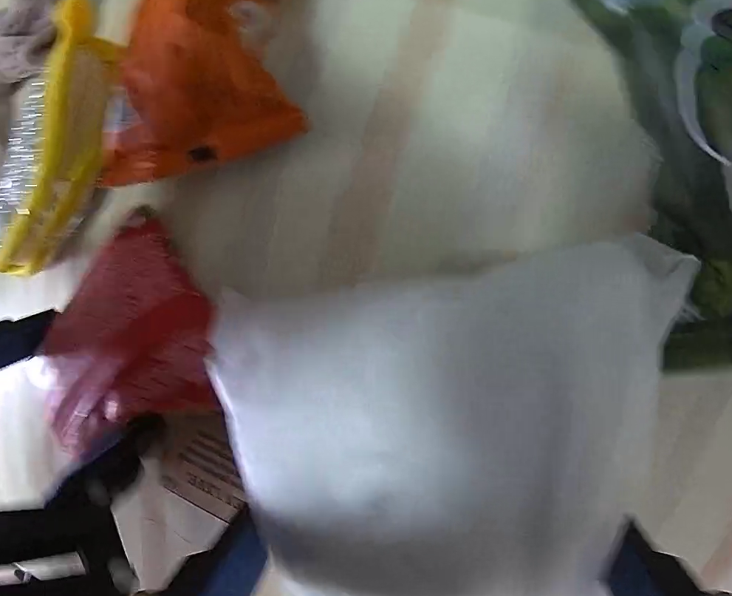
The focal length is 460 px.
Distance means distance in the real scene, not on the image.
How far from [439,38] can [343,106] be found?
0.038 metres

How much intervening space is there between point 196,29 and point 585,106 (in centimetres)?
12.1

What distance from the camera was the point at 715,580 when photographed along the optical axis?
113mm

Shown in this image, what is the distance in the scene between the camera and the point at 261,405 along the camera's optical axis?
127 millimetres

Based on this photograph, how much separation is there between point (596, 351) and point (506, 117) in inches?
2.92

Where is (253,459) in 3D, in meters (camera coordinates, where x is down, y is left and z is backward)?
(0.046, 0.034, -0.125)

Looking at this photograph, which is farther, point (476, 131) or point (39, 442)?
point (39, 442)

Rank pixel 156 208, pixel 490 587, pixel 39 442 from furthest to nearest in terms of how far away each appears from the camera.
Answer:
pixel 39 442, pixel 156 208, pixel 490 587

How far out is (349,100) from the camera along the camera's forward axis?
0.462ft

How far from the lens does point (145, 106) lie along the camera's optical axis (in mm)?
125

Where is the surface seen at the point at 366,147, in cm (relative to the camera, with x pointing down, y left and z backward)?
(-4.8, 0.1, -14.1)

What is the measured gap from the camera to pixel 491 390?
0.109m

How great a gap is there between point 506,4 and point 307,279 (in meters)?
0.114

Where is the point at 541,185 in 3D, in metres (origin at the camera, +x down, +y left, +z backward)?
(-0.035, -0.050, -0.126)

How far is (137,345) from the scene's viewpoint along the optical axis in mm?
148

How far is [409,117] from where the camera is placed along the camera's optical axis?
0.445 feet

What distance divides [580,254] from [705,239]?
0.137ft

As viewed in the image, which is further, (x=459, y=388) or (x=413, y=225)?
(x=413, y=225)

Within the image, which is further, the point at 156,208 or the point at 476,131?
the point at 156,208

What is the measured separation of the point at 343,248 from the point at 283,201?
28mm

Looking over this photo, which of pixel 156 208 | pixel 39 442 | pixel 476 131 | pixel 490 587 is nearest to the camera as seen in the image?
pixel 490 587

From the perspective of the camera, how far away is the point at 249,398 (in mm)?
128

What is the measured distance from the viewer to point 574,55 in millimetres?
118
